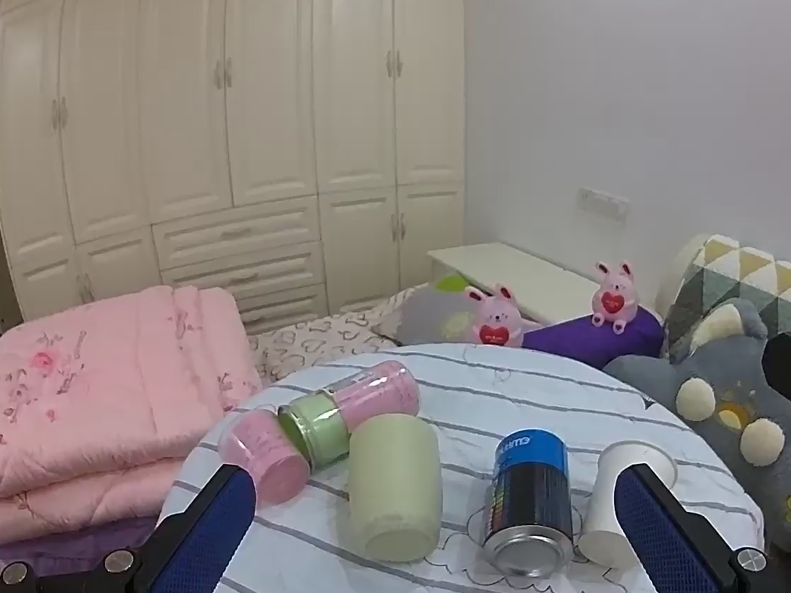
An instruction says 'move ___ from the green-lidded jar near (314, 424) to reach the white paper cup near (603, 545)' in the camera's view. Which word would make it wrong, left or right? left
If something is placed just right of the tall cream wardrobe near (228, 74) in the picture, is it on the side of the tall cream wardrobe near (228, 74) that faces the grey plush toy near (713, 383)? yes
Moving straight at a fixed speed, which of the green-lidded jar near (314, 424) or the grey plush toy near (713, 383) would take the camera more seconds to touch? the grey plush toy
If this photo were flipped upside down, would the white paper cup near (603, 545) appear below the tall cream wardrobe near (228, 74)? no
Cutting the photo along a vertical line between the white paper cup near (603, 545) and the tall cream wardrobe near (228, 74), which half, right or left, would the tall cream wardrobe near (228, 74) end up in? left
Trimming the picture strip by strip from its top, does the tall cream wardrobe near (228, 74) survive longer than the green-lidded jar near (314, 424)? no
